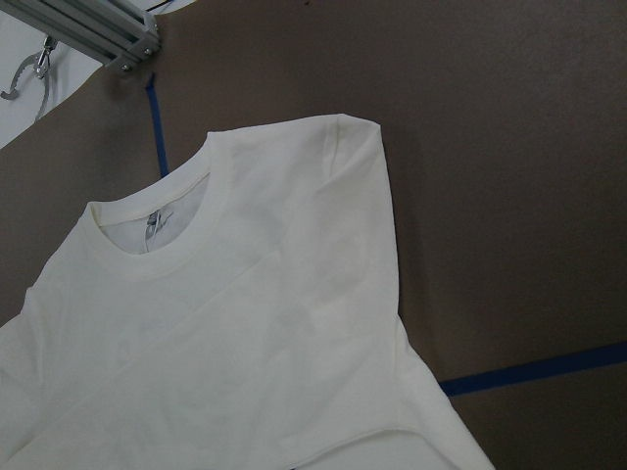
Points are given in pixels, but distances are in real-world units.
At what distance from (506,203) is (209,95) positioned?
28.5 cm

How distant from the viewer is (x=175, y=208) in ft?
1.403

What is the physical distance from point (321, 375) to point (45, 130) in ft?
1.516

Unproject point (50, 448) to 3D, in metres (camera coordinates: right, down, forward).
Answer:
(-0.269, 0.219, 0.458)

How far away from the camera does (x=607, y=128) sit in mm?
266

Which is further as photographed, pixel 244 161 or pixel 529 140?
pixel 244 161

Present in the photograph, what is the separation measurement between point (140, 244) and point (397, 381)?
28.1 centimetres

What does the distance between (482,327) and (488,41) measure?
192mm

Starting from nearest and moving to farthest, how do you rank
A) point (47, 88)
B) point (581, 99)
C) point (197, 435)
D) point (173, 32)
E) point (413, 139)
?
point (581, 99), point (413, 139), point (197, 435), point (173, 32), point (47, 88)

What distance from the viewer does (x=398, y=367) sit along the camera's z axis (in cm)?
30.3

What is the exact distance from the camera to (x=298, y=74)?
0.382 metres

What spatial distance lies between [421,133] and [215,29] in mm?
242

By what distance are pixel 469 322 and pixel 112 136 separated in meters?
0.408

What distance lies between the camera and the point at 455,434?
0.278 m

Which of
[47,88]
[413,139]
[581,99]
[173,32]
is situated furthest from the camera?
[47,88]

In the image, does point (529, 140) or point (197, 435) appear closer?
point (529, 140)

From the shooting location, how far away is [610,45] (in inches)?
10.69

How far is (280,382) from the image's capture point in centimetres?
34.2

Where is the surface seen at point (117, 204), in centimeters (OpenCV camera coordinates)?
(-20.4, -3.0, 46.9)

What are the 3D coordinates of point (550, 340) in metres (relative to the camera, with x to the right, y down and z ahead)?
(0.138, 0.062, 0.264)

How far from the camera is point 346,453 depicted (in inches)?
12.20

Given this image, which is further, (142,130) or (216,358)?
(142,130)

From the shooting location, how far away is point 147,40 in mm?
446
